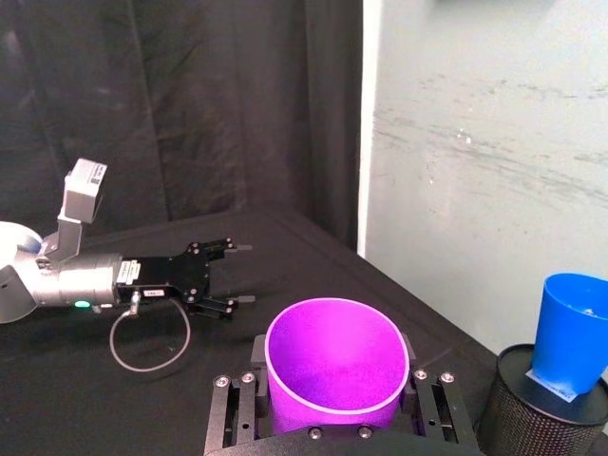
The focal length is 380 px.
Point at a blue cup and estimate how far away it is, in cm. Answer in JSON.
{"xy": [571, 349], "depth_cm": 28.0}
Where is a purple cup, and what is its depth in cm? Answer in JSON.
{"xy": [336, 353], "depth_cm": 16.7}
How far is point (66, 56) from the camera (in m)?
0.643
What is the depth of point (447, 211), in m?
0.835
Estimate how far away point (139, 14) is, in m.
0.671
